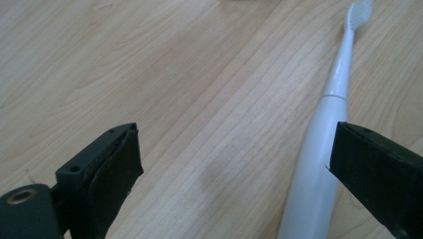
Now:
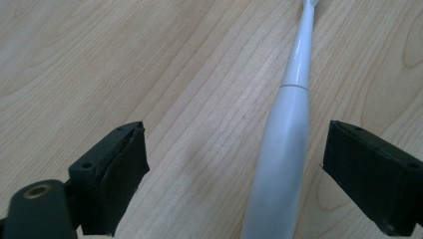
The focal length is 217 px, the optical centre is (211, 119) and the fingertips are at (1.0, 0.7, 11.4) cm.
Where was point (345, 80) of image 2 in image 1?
[379, 95]
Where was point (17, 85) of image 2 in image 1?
[89, 80]
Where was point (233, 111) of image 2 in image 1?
[277, 115]
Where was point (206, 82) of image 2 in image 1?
[253, 88]
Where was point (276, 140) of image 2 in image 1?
[316, 142]
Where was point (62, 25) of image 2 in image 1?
[130, 33]
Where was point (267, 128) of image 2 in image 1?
[308, 132]
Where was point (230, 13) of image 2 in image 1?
[278, 32]
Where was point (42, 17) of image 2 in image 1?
[114, 26]
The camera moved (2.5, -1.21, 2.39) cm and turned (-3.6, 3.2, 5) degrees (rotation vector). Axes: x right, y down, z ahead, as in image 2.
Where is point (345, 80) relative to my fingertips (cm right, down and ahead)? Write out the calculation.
Match in image 1: (379, 95)
Lens distortion: small
Without the rotation = (379, 95) rotated by (3.6, -3.2, -5) degrees = (359, 69)
Shift in x = 359 - 345 = 14 px
Pixels from centre = 359 - 211 = 148 px
Depth = (focal length * move right - pixels from centre * move ahead) / shift = (217 * 2.5 - 148 * 2.39) / 14 = (542.5 - 353.72) / 14 = 188.78 / 14 = 13.5 cm
Right of the camera = (x - centre x) * depth / focal length = (345 - 211) * 13.5 / 217 = 8.3 cm
Down from the camera = (y - centre y) * depth / focal length = (80 - 119) * 13.5 / 217 = -2.4 cm
From the fingertips = (right, down, depth) - fingertips = (8.3, -2.4, 13.5) - (1.0, 0.7, 11.4) = (7.3, -3.1, 2.1) cm
Between the fingers? no
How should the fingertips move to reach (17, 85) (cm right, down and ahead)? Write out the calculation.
Match in image 1: (89, 80)
Lens distortion: small
Without the rotation = (89, 80) rotated by (3.6, -3.2, -5) degrees = (67, 76)
Shift in x = 67 - 17 = 50 px
Pixels from centre = 67 - 211 = -144 px
Depth = (focal length * move right - pixels from centre * move ahead) / shift = (217 * 2.5 - (-144) * 2.39) / 50 = (542.5 - (-344.16)) / 50 = 886.66 / 50 = 17.7 cm
Right of the camera ≈ -16.0 cm
Down from the camera ≈ -2.9 cm
From the fingertips = (right, down, depth) - fingertips = (-16.0, -2.9, 17.7) - (1.0, 0.7, 11.4) = (-17.0, -3.6, 6.3) cm
Between the fingers? no
